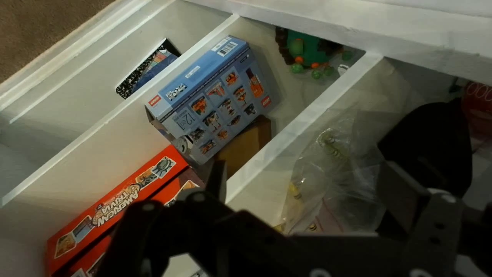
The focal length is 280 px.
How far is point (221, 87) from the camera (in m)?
0.46
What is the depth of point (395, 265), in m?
0.08
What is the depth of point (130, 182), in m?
0.50
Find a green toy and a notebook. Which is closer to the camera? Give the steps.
Green toy: at (307, 47), depth ≈ 54.5 cm
Notebook: at (140, 73), depth ≈ 71.3 cm
Depths: 54.5 < 71.3
Closer: green toy
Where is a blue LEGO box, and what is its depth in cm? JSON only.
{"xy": [219, 104], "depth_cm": 47.7}
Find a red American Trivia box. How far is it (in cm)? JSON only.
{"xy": [119, 196], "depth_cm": 48.8}
